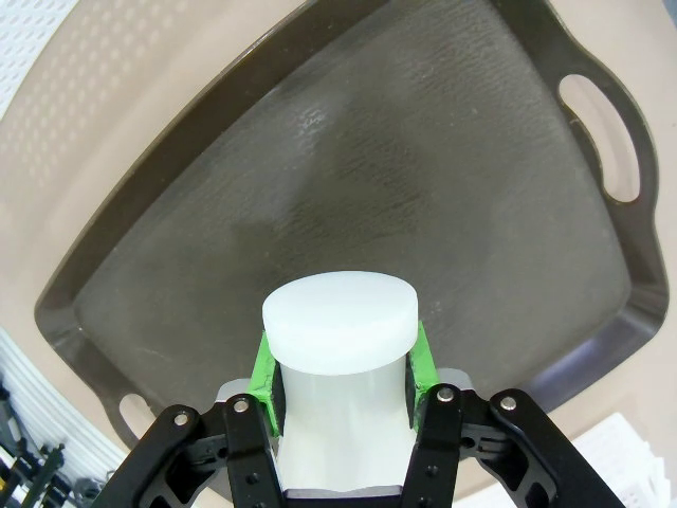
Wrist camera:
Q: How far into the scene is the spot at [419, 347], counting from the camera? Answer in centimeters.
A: 12.7 cm, roughly.
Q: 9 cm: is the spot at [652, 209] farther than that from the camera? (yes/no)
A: Yes
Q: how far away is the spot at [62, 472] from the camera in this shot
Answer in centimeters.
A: I'd say 59.1 cm.
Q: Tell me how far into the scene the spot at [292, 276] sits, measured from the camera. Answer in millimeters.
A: That's 225 mm.
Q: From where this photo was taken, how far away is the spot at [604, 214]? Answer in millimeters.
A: 197 mm, roughly.
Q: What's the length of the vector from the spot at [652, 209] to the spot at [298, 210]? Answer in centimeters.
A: About 20.8 cm.
